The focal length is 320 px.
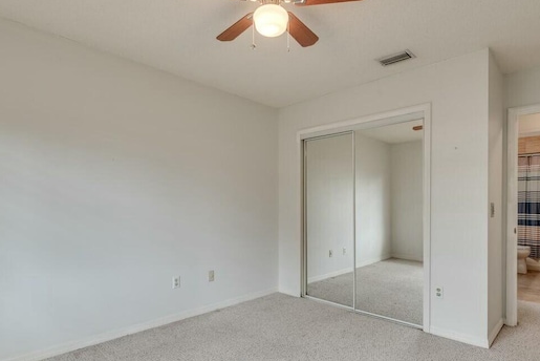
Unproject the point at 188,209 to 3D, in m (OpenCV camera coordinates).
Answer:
(-0.87, 0.32, 3.47)

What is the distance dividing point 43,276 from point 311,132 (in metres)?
3.09

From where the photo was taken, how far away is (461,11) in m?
2.17

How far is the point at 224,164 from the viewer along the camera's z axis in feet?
12.6

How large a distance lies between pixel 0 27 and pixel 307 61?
240cm

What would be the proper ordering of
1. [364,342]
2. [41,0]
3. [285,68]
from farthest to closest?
[285,68], [364,342], [41,0]

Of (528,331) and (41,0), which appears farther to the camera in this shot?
(528,331)

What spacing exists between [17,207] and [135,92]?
4.54ft

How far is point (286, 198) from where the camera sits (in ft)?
14.2

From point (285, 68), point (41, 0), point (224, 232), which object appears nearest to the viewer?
point (41, 0)

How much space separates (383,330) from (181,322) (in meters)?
2.02

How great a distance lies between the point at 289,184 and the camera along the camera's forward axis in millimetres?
4310

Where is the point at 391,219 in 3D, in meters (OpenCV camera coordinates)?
(1.36, 0.44, 3.43)

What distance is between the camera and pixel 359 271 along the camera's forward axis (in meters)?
3.62

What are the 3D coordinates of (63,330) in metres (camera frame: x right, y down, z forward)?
(-1.68, 1.22, 2.63)

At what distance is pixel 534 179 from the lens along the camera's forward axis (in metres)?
5.24

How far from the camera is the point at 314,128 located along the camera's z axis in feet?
13.2

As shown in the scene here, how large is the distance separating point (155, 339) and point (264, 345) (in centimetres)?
100

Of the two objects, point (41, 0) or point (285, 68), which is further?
point (285, 68)

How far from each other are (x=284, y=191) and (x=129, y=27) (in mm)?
2579

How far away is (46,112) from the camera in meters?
2.68

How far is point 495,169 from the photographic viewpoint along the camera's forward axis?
2808 millimetres

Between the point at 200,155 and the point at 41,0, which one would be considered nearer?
the point at 41,0
